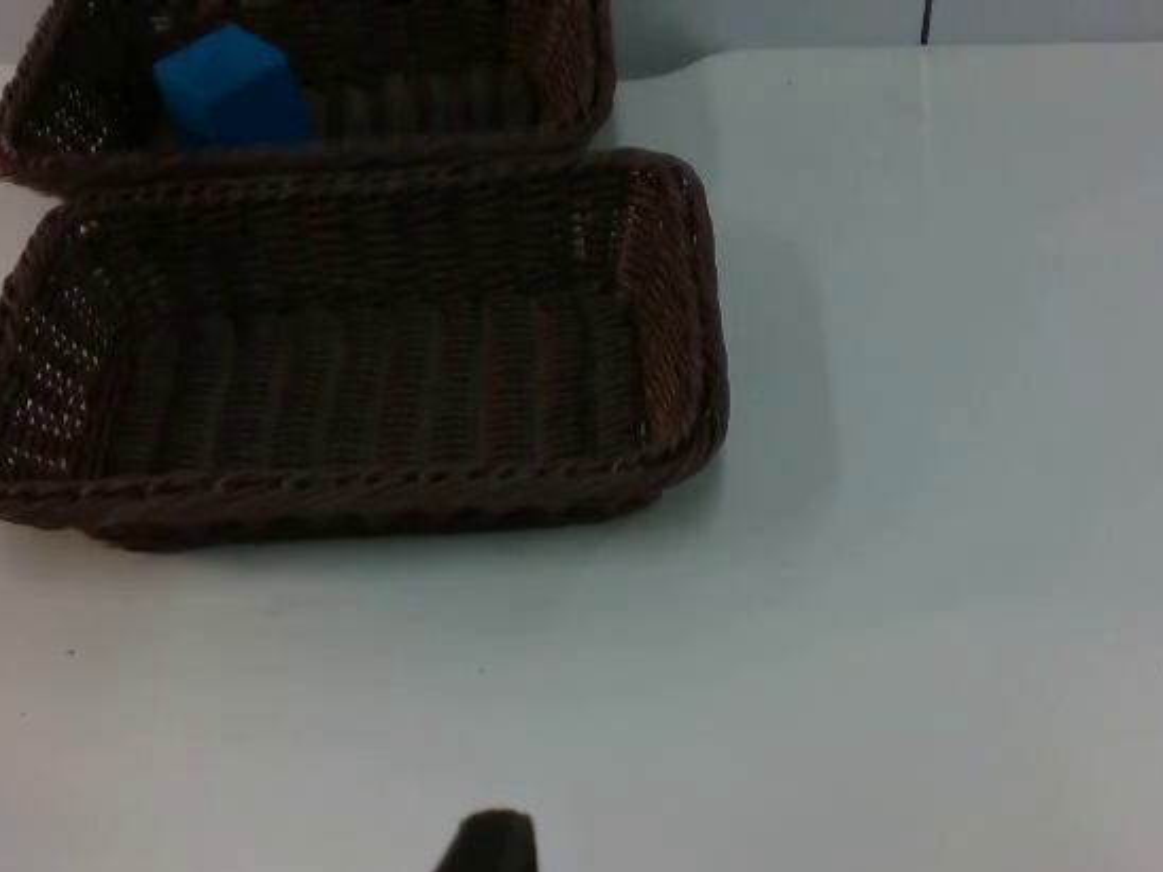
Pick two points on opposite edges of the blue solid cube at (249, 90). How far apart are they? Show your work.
Actual span: about 6.4 cm
Endpoints: (172, 122), (294, 73)
Span in the image = sqrt((294 - 172)^2 + (122 - 73)^2) = 131 px
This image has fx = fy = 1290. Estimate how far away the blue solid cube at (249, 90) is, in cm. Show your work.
Distance from the camera = focal length * actual span / span in the image = 1290 * 6.4 / 131 = 63.0 cm
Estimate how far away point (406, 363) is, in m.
0.563
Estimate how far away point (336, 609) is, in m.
0.495
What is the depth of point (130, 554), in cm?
52.2
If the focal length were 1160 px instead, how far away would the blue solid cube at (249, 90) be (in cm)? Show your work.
Distance from the camera = focal length * actual span / span in the image = 1160 * 6.4 / 131 = 56.7 cm
